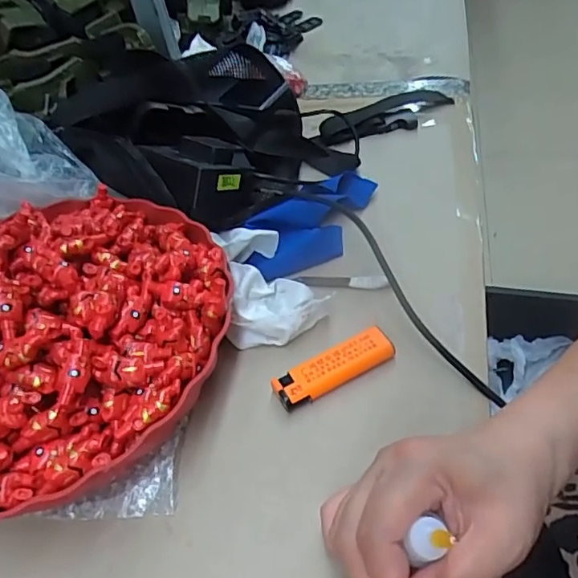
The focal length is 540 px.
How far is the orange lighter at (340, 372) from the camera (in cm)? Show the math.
Endpoints: (278, 397), (389, 339)
Physical span ≈ 8.1 cm
Span in pixels = √((389 − 278)² + (397 − 339)²) = 125 px
Distance = focal length × physical span / span in pixels = 540 × 8.1 / 125 = 35.0 cm
